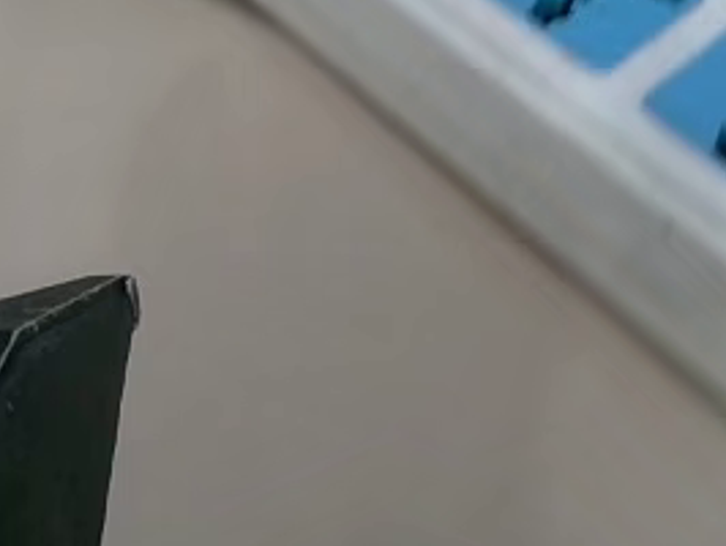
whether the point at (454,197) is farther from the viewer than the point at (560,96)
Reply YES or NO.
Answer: YES.
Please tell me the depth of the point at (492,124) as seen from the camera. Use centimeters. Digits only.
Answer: 20.9
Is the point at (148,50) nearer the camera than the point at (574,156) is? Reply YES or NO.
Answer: NO.
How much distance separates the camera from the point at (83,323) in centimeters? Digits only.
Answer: 8.9
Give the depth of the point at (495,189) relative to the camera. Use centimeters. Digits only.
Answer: 22.2
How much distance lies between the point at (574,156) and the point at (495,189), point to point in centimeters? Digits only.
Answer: 2.8
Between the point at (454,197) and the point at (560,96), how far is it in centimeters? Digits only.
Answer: 3.8
